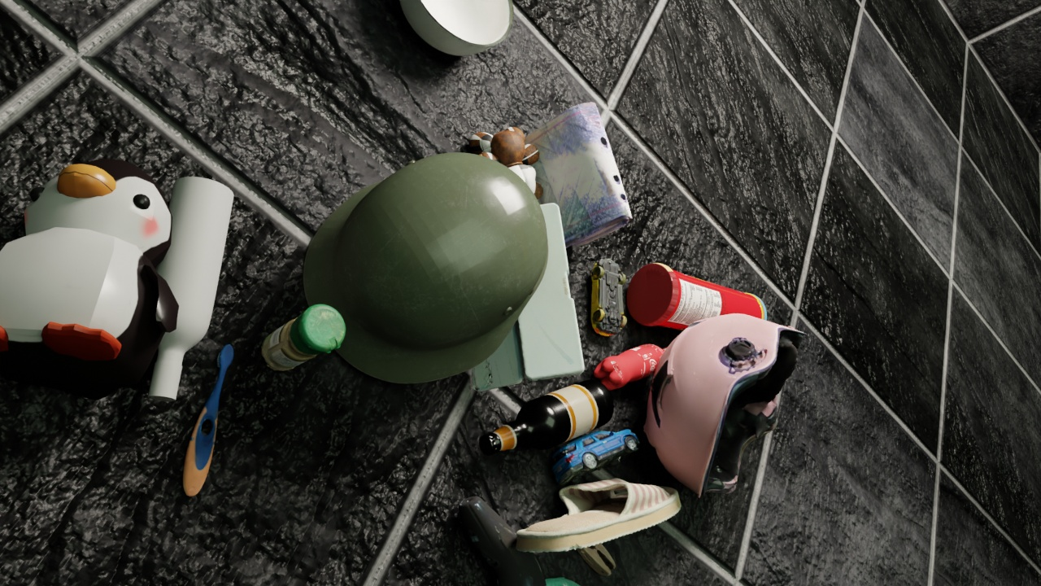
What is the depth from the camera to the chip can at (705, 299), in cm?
107.3
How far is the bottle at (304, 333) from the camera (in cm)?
67.7
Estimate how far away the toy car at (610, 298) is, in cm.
100.0
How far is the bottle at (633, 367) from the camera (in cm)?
99.4
